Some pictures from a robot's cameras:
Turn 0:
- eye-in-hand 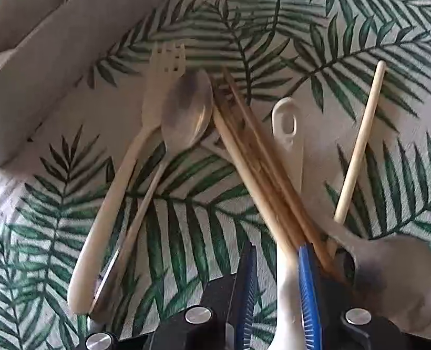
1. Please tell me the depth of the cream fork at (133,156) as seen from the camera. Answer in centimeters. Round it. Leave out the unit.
17
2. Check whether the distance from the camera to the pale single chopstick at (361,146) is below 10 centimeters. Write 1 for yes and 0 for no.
0
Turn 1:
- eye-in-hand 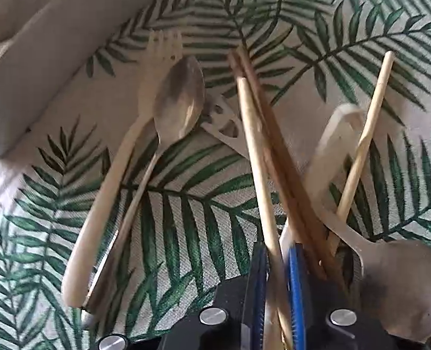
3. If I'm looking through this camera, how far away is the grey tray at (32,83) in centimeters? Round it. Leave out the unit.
18
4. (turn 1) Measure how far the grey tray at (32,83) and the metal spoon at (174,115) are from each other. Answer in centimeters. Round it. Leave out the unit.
10
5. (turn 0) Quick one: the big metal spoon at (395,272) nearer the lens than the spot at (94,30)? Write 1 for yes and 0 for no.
1
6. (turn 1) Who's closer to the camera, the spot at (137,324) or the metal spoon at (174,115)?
spot at (137,324)
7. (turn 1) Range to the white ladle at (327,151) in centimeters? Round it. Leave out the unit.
15
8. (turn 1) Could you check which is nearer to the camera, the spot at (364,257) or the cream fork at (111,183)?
spot at (364,257)
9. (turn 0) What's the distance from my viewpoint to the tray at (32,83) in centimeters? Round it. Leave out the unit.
17
